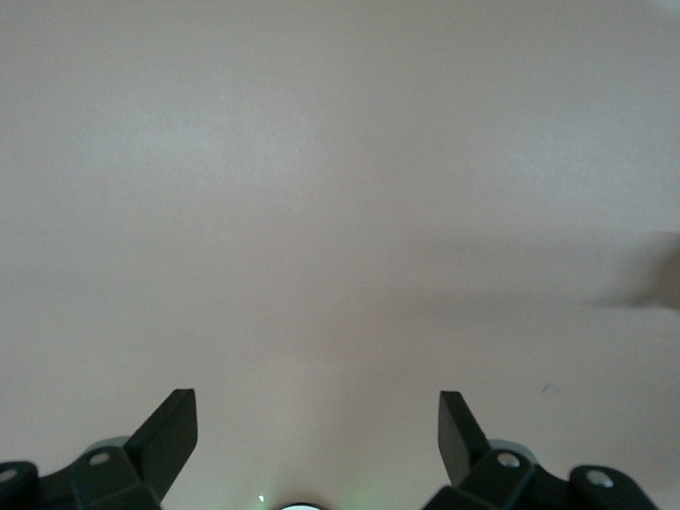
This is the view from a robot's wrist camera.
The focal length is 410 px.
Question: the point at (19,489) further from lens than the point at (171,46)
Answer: No

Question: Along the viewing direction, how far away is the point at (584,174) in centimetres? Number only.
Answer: 60.7

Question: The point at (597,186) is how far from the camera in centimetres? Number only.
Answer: 61.0

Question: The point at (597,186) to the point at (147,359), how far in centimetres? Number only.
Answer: 75.4

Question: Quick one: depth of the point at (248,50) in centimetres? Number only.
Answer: 58.1

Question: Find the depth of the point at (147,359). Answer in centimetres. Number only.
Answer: 67.0

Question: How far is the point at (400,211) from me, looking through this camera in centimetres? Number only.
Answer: 62.1

